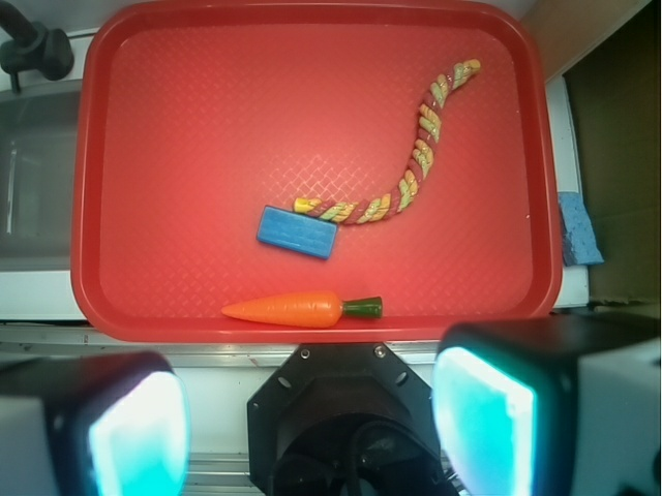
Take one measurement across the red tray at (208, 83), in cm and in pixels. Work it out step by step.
Actual span ~ 40.6 cm
Edges: (76, 172), (553, 172)
Span in the image = 553 - 76 = 477 px
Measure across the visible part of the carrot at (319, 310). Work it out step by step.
Actual span ~ 12.8 cm
Edges: (222, 310), (382, 310)
Span in the image = 382 - 222 = 160 px
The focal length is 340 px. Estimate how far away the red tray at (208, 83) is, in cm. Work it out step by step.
Distance from the camera = focal length * actual span / span in the image = 340 * 40.6 / 477 = 28.9 cm
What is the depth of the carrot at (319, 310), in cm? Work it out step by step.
Distance from the camera = focal length * actual span / span in the image = 340 * 12.8 / 160 = 27.2 cm
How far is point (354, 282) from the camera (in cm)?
28.6
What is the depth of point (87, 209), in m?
0.275
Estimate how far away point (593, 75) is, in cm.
27.9
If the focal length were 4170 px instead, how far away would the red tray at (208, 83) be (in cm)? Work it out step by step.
Distance from the camera = focal length * actual span / span in the image = 4170 * 40.6 / 477 = 354.9 cm
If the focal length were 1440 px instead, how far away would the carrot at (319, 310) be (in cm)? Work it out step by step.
Distance from the camera = focal length * actual span / span in the image = 1440 * 12.8 / 160 = 115.2 cm
